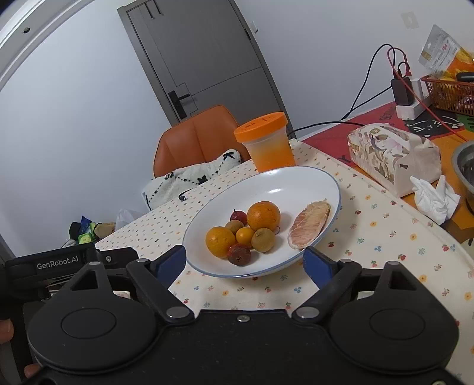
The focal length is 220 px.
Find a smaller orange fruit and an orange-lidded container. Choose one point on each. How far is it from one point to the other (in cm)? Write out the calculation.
Smaller orange fruit: at (219, 238), depth ≈ 24.7 cm
Orange-lidded container: at (264, 136), depth ≈ 36.1 cm
Difference across the image ≈ 15.9 cm
Depth difference = 36.1 - 24.7 = 11.4 cm
Straight-line distance = √(difference across the image² + depth difference²) = √(15.9² + 11.4²) = 19.6 cm
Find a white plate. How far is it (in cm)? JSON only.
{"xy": [292, 187], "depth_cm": 31.0}
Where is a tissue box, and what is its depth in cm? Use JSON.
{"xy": [390, 154], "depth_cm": 20.8}
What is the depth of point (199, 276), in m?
0.260
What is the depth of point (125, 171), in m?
1.593
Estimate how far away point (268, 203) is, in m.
0.265
